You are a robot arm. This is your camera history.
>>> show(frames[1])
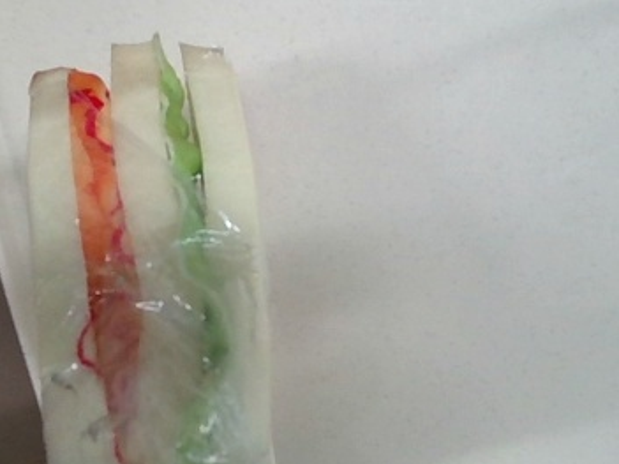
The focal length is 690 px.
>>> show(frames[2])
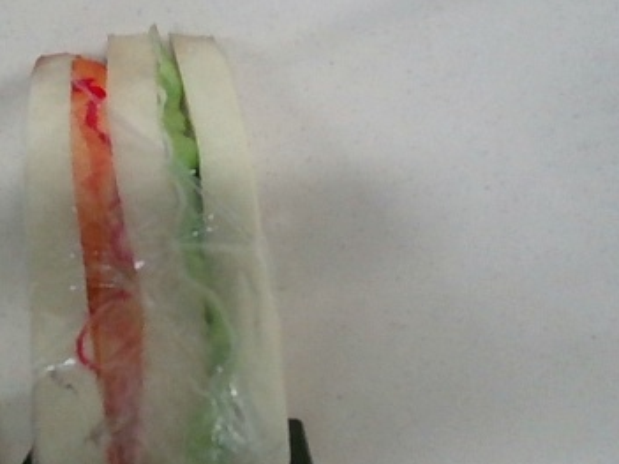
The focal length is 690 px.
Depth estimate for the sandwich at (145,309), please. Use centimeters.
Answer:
12.4 cm
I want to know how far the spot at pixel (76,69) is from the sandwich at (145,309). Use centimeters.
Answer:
6.5 cm
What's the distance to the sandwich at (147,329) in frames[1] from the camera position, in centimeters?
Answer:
11.3 cm
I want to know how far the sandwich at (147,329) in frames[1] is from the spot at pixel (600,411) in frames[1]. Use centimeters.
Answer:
18.9 cm
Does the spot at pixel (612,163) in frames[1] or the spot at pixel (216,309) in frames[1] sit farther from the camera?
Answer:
the spot at pixel (612,163) in frames[1]
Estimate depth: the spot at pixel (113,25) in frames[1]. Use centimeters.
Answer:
21.7 cm
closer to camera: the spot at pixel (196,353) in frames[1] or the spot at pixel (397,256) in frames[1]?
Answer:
the spot at pixel (196,353) in frames[1]
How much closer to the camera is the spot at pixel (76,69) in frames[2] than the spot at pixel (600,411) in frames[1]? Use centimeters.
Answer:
9.2 cm
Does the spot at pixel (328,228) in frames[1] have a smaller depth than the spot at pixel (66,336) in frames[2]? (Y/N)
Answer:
N
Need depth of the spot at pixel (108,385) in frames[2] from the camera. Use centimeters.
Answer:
11.7 cm
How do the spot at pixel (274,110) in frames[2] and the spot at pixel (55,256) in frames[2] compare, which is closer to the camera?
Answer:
the spot at pixel (55,256) in frames[2]
